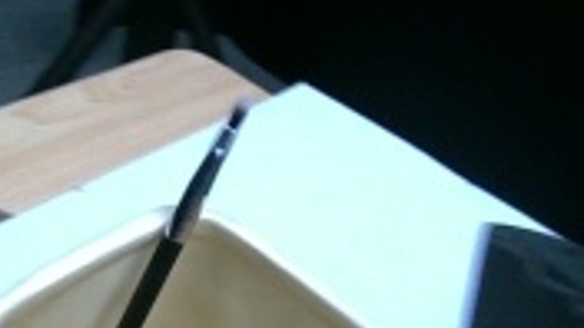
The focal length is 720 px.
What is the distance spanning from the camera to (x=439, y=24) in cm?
91.0

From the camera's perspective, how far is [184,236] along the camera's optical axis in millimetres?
179

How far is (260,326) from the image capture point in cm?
18.9

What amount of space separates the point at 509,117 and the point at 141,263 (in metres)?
0.751

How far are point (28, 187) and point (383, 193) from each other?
0.646 ft

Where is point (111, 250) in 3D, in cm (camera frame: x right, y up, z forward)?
(-4.3, -2.0, 16.5)

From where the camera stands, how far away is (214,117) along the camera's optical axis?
46.8 cm

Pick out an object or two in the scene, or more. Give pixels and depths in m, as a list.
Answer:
- black pen [154,283]: 0.177 m

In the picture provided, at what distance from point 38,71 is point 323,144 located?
127.9 centimetres

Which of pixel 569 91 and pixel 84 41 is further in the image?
pixel 84 41

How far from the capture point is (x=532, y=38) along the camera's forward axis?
0.831 meters

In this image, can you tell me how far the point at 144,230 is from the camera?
0.571ft

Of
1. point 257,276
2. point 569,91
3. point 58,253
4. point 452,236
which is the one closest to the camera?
point 257,276

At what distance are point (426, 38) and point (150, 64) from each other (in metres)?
0.506

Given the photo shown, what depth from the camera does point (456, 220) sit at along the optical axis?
424 mm

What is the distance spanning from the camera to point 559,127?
2.734ft

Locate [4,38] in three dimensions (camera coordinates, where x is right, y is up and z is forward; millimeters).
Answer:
(-671, 301, 1633)

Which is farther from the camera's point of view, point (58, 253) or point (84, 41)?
point (84, 41)
